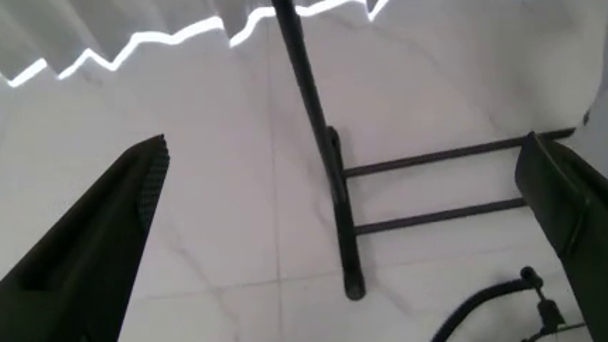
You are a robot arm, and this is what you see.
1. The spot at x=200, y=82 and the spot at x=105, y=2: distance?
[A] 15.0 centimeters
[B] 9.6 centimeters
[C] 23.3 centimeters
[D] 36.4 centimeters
D
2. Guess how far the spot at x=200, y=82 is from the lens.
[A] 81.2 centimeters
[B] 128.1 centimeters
B
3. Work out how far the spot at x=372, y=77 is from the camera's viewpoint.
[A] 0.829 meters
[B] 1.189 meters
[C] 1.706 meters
B
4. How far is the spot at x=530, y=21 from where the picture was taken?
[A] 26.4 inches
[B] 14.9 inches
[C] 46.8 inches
C
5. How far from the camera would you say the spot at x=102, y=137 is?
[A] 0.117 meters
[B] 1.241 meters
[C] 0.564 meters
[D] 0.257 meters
B
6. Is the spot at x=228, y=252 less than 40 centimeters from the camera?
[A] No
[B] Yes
A
